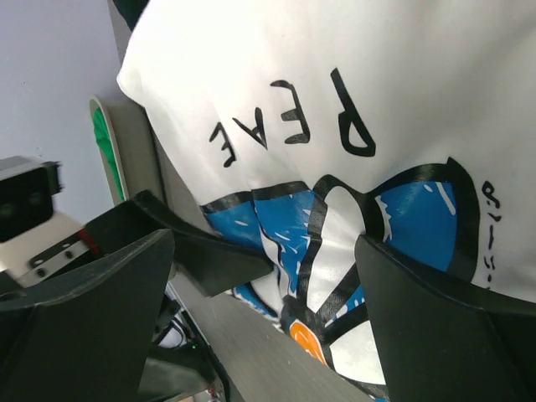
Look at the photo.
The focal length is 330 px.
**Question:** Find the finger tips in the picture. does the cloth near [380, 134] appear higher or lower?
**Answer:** Higher

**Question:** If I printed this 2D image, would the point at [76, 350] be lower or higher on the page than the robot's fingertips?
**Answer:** Lower

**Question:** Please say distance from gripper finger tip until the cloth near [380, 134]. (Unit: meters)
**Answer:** Approximately 0.070 meters

